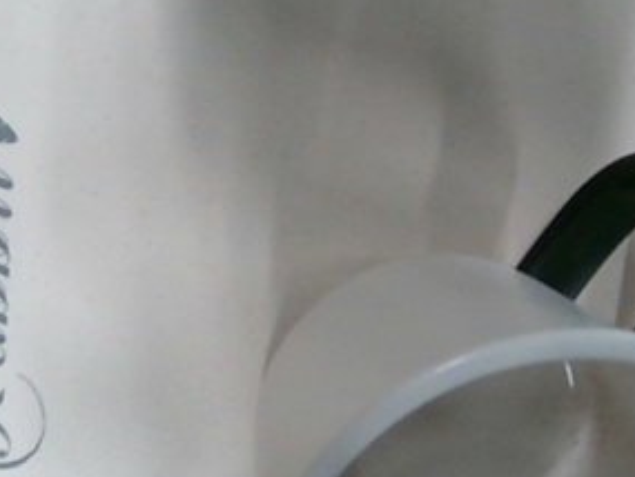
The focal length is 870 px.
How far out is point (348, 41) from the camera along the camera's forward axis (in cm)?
19.8

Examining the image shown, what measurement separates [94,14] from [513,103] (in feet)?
0.322

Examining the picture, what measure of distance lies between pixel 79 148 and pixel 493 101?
0.097 meters

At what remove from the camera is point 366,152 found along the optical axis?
0.666ft

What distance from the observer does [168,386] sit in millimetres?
208

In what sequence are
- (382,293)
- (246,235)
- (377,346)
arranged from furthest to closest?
1. (246,235)
2. (382,293)
3. (377,346)

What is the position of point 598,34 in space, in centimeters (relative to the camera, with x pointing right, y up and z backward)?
(6.7, 4.9, -20.3)

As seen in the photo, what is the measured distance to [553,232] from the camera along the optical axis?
0.597 feet

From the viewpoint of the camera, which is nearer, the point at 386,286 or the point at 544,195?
the point at 386,286

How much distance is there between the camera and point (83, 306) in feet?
0.667

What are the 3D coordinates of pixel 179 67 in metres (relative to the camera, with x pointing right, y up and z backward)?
(-0.031, 0.039, -0.196)

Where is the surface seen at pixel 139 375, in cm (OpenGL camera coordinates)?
(-4.2, -3.3, -20.7)

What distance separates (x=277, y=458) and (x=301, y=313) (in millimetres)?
63

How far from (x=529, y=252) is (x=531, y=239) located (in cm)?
2.2

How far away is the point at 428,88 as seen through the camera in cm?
20.2

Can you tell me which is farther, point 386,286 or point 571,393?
point 571,393

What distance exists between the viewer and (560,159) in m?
0.208

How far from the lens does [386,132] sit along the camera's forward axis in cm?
20.3

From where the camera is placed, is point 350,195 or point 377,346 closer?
point 377,346

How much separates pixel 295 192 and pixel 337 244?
0.052ft

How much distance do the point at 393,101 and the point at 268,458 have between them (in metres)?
0.088

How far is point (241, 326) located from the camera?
0.207 meters

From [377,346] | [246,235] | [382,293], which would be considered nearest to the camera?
[377,346]
